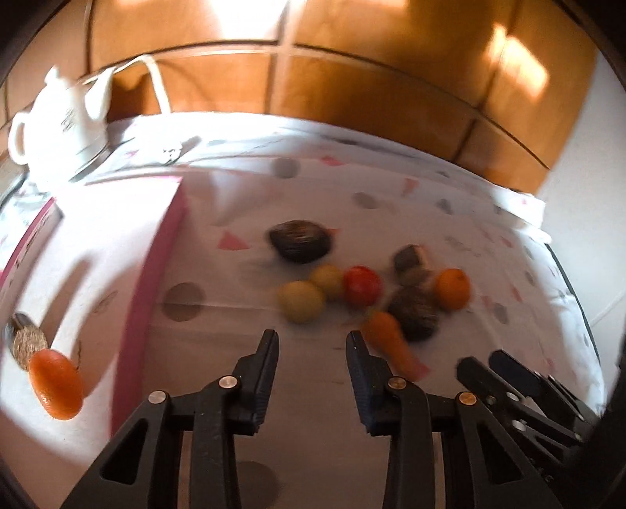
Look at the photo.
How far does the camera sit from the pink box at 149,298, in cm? 12.7 cm.
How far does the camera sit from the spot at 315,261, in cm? 19.0 cm.
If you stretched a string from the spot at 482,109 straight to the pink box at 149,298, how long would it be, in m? 0.595 m.
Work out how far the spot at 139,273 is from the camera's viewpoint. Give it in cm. 11.2 cm.
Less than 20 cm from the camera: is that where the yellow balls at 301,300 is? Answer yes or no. Yes.
